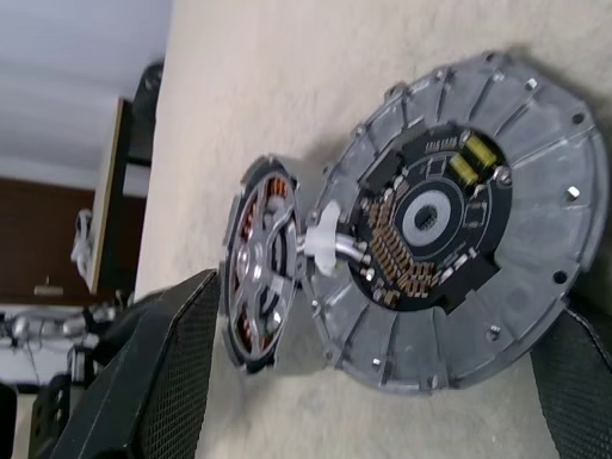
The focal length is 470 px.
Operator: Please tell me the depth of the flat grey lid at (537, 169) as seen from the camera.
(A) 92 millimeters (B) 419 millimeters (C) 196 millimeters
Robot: A
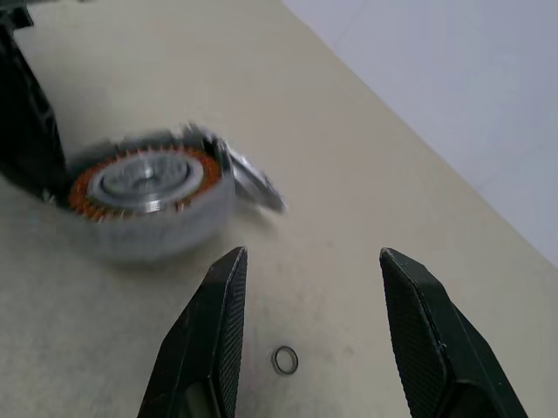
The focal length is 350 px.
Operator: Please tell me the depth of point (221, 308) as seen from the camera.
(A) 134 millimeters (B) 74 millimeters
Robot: B
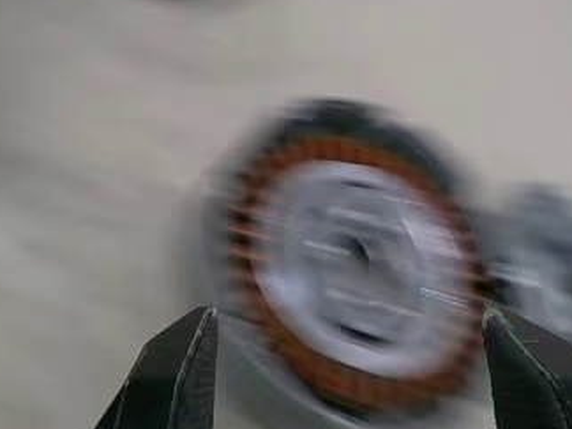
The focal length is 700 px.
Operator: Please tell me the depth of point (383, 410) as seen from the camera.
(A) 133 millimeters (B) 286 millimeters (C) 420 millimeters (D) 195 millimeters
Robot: A
